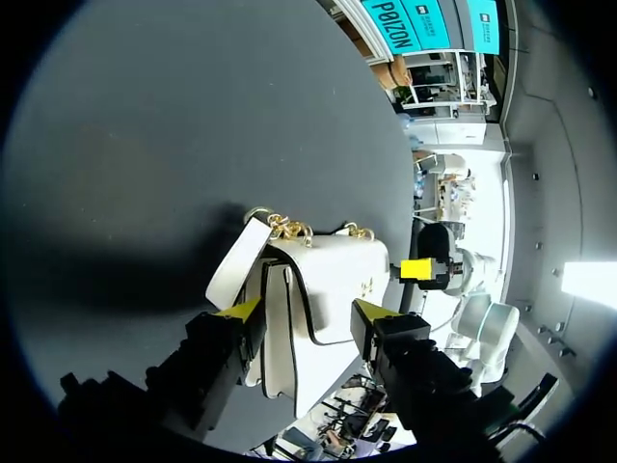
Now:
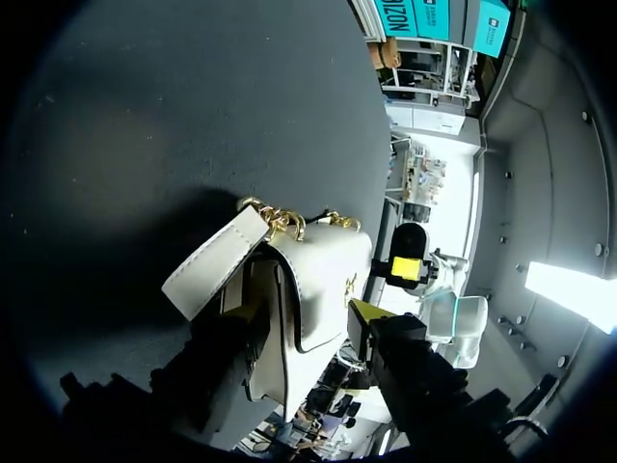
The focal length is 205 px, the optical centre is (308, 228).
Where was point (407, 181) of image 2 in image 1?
[439, 200]
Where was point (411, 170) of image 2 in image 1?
[442, 187]
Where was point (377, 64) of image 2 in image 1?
[389, 84]
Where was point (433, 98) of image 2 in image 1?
[453, 110]
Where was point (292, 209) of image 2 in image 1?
[301, 221]
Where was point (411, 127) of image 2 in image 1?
[436, 144]
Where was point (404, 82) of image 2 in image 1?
[423, 98]
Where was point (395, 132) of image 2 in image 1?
[422, 151]
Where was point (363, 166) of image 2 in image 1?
[380, 185]
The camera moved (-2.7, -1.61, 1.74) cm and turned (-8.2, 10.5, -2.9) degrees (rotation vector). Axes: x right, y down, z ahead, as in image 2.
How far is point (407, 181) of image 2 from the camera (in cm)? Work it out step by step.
Match in image 1: (439, 200)
Lens distortion: too large to triangulate
Estimated depth: about 421.6 cm
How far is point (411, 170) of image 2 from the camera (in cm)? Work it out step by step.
Match in image 1: (442, 187)
Lens distortion: too large to triangulate
Estimated depth: about 453.1 cm
